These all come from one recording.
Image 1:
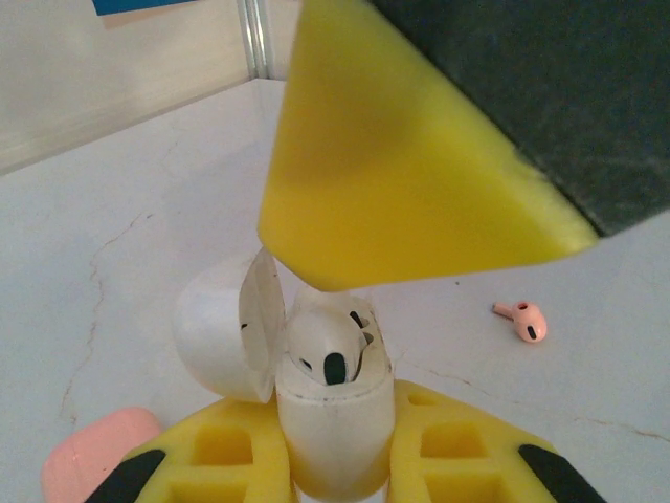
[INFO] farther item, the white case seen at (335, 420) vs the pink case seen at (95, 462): The pink case.
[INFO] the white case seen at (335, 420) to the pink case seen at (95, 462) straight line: 14.4 cm.
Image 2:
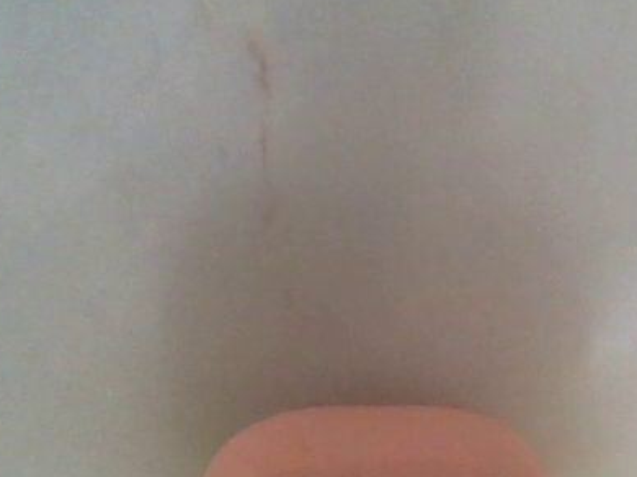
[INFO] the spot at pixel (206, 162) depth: 8.4 cm.
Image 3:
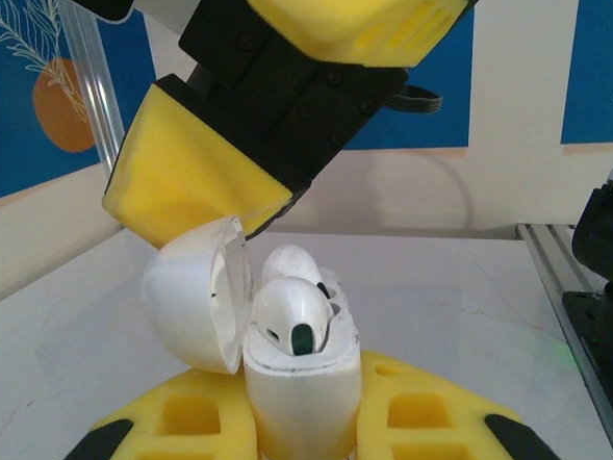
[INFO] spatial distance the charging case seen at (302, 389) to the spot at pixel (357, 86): 10.5 cm.
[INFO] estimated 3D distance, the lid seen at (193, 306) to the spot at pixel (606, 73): 66.6 cm.
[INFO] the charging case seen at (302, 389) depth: 6.1 cm.
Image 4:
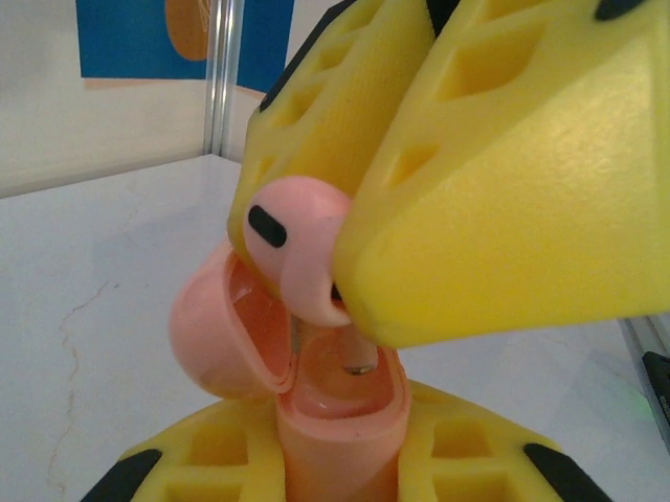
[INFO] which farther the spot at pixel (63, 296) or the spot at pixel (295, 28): The spot at pixel (295, 28).
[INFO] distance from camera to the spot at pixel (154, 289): 38.1 cm.
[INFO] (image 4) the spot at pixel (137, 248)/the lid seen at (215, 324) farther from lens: The spot at pixel (137, 248).
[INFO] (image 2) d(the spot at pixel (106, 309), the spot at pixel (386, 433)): 4.4 cm.
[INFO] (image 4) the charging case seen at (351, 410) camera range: 6.7 cm.
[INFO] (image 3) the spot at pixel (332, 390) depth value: 6.3 cm.
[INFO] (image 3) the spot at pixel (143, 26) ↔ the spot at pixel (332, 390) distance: 79.5 cm.
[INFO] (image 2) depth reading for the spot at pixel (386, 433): 7.3 cm.
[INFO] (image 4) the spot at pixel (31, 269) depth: 37.0 cm.
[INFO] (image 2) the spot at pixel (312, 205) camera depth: 8.5 cm.
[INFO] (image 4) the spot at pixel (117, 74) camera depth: 59.1 cm.
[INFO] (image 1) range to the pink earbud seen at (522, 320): 21.3 cm.
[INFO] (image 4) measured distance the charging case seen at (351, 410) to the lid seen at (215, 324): 2.8 cm.
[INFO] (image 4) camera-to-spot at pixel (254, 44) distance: 74.0 cm.
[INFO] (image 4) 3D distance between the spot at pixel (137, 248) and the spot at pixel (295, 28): 48.5 cm.
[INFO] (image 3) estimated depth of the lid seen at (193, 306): 6.4 cm.
